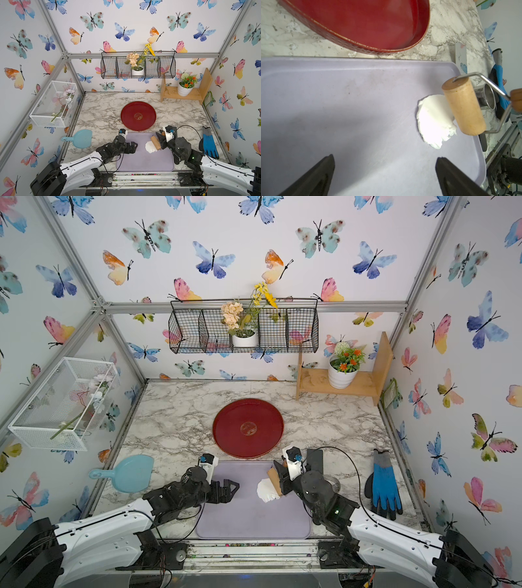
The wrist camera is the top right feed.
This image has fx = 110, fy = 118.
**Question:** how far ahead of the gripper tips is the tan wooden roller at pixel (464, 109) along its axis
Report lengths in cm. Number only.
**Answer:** 7.8

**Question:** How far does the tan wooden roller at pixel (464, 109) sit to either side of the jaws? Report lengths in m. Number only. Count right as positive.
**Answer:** +0.119

